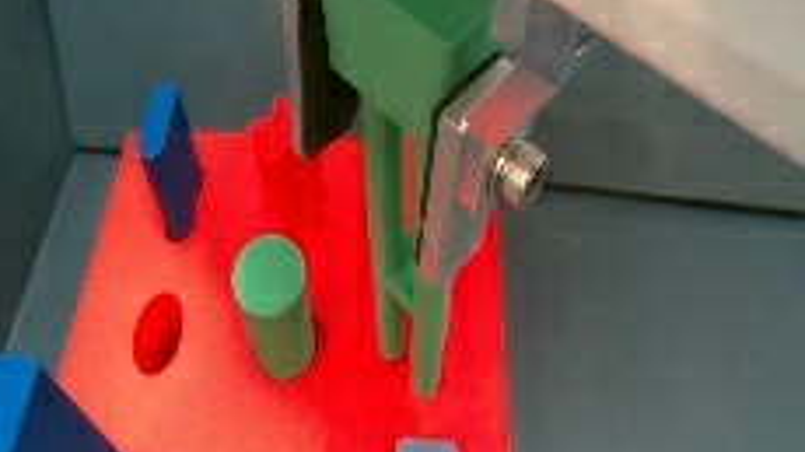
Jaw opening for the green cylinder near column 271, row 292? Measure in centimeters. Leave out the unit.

3.0

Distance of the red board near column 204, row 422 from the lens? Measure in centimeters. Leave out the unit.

27.1

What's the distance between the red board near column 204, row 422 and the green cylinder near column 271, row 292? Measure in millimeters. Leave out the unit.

68

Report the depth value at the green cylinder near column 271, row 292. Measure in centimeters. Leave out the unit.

24.0

